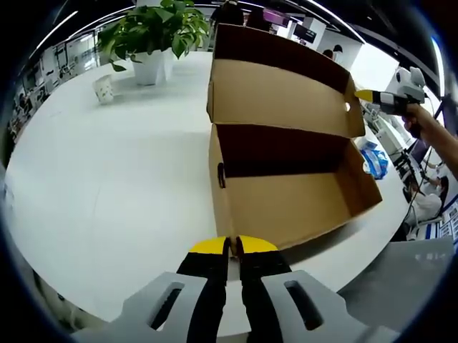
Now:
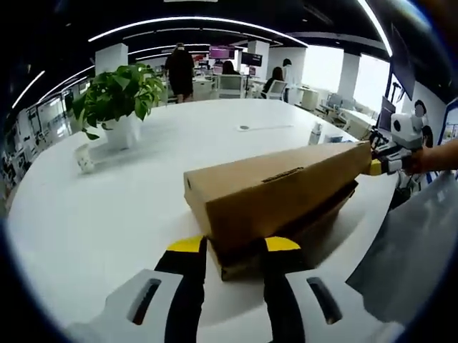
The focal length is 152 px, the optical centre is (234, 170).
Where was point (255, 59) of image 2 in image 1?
[308, 35]
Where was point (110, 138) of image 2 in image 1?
[138, 72]
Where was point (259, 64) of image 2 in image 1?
[311, 41]
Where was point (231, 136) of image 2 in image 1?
hidden
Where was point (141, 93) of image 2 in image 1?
[182, 31]
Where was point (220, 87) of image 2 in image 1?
hidden
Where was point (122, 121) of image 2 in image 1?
[154, 55]
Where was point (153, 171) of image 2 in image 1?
[177, 112]
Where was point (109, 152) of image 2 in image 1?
[133, 86]
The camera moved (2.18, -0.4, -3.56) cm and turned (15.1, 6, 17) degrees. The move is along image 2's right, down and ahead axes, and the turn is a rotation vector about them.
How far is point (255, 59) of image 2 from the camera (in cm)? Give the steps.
In image 1: (308, 35)
Lens distortion: too large to triangulate
Estimated depth ≈ 320.8 cm
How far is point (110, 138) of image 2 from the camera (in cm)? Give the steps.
In image 1: (138, 72)
Lens distortion: too large to triangulate
Estimated depth ≈ 39.3 cm
